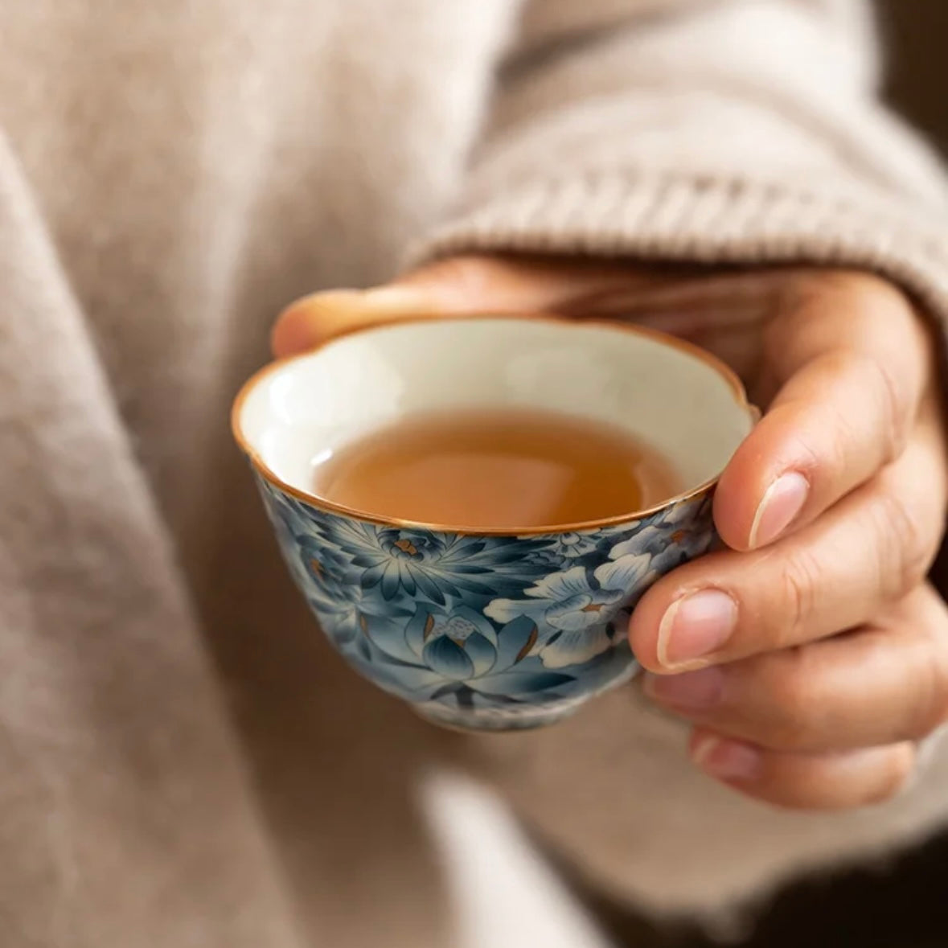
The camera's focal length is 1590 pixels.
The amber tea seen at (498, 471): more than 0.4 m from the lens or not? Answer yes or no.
No.

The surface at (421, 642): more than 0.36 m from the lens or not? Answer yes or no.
No.

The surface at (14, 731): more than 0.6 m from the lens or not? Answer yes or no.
No.

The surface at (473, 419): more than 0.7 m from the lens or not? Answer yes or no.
No.

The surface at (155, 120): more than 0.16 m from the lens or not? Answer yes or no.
Yes.

